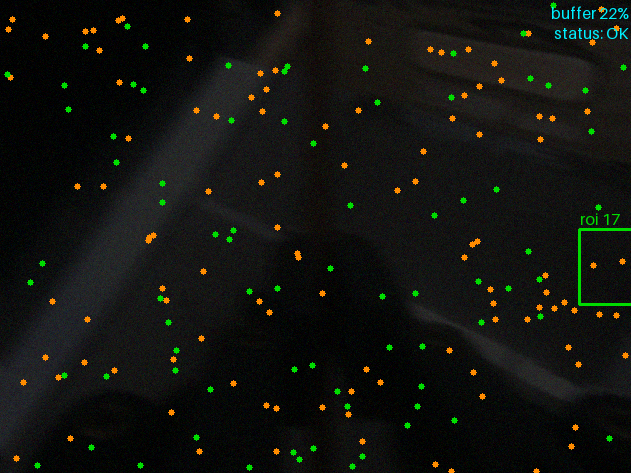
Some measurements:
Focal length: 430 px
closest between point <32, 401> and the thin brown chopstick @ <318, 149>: The thin brown chopstick @ <318, 149>.
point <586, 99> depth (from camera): 0.192 m.
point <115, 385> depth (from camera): 0.184 m.
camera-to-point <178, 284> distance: 0.194 m.
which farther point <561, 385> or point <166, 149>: Point <166, 149>.
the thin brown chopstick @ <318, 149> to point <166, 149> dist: 0.235 m.
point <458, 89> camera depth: 0.227 m.
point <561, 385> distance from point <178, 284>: 0.167 m.
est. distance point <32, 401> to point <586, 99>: 0.332 m.
